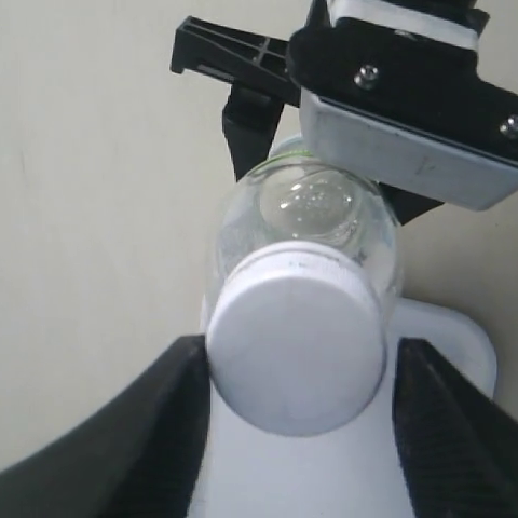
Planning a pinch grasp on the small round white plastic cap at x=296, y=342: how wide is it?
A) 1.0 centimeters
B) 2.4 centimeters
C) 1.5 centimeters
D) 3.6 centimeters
D

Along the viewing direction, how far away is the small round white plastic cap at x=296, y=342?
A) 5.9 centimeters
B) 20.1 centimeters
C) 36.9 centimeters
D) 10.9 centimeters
D

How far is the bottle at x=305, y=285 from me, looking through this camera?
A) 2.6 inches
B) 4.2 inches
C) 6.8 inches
B

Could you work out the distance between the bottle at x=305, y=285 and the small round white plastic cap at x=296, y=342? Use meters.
0.012 meters

